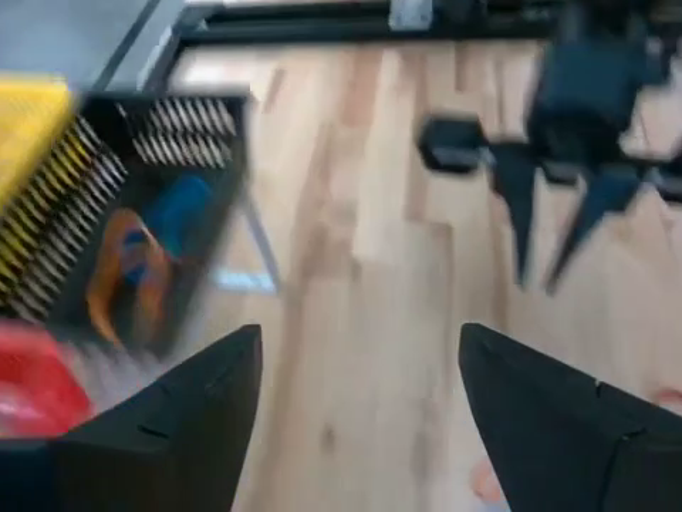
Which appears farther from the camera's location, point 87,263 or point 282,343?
point 282,343

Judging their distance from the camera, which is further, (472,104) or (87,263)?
(472,104)

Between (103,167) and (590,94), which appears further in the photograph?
(103,167)

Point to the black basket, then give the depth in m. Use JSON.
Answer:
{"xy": [169, 214], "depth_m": 0.270}

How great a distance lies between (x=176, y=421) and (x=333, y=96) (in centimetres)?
52.1

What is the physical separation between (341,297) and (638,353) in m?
0.224

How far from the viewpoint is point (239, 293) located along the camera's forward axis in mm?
402

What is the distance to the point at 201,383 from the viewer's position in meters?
0.072

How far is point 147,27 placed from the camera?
7.622 feet

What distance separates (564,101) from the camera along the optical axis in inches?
9.29

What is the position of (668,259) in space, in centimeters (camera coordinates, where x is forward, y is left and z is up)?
(37.8, -26.3, -0.3)

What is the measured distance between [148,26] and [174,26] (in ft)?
6.735

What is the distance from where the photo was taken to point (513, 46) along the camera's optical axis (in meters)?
0.550

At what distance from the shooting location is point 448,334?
0.362 meters

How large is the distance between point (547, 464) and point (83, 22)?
3044 millimetres

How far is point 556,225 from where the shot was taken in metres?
0.408

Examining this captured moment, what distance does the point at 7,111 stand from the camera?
0.298m

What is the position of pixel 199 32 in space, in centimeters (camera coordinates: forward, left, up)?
(61.9, 19.3, 30.5)
